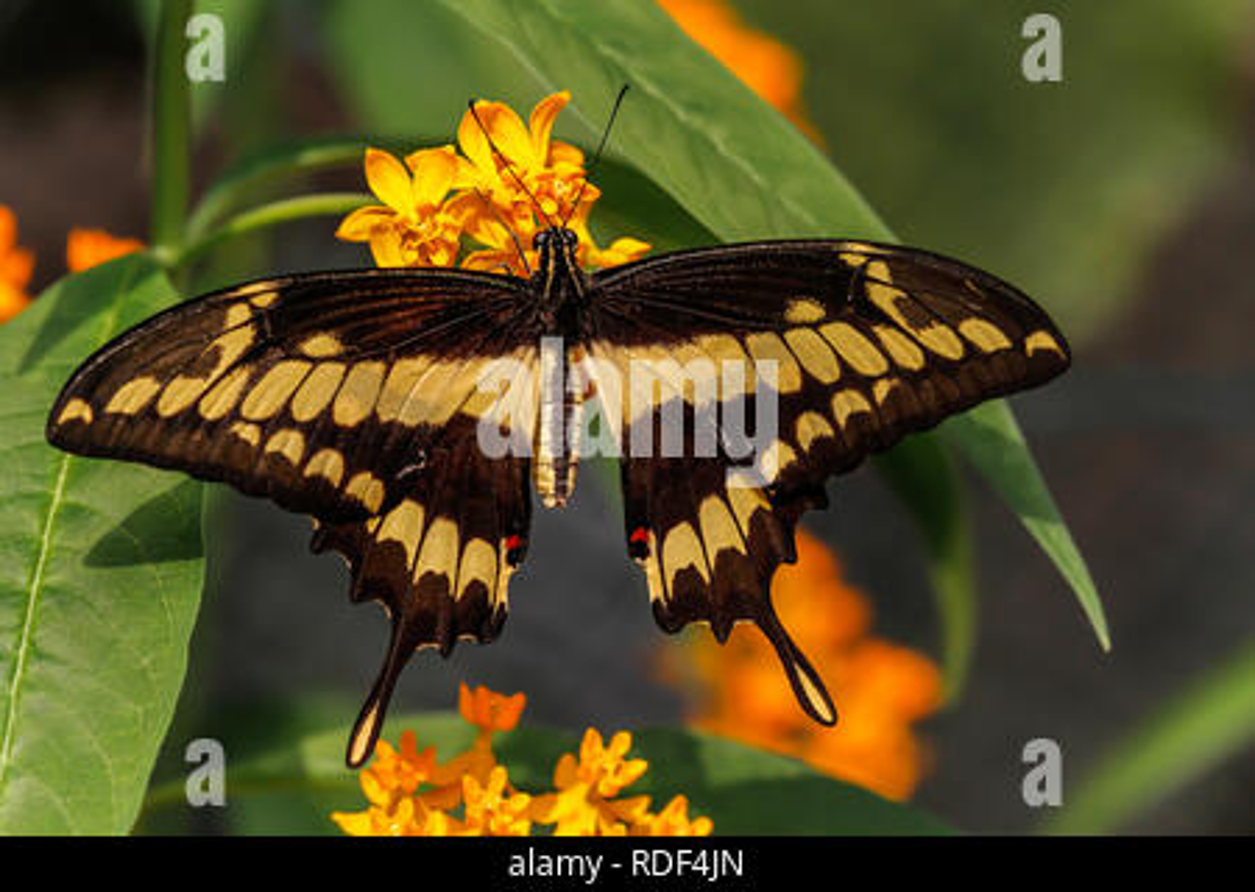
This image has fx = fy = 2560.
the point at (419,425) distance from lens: 11.5 inches
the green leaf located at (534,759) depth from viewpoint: 12.3 inches
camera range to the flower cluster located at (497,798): 11.3 inches
